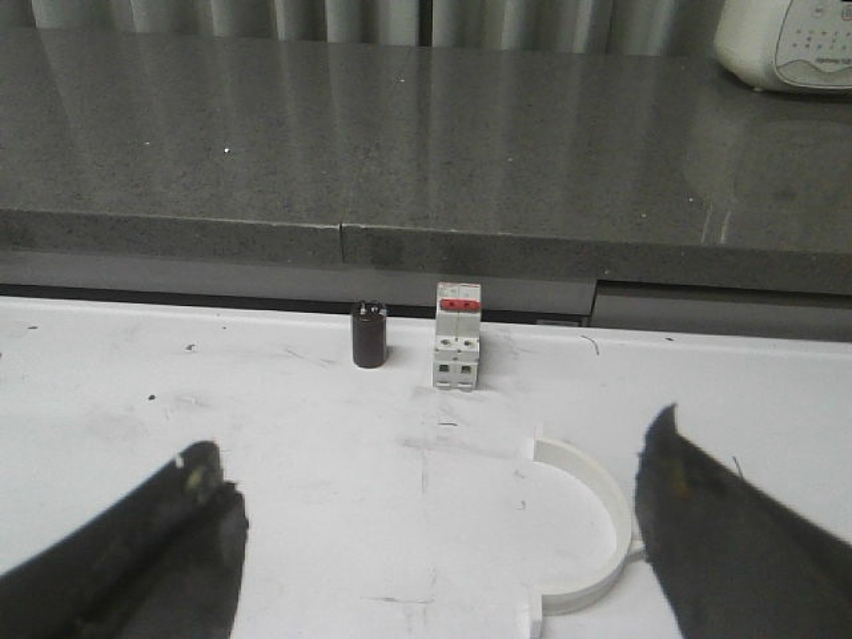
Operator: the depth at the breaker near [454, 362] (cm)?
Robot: It's 51.6 cm away.
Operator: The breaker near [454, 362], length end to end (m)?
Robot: 0.083 m.
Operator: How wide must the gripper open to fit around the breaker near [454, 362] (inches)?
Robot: I'd estimate 1.3 in.
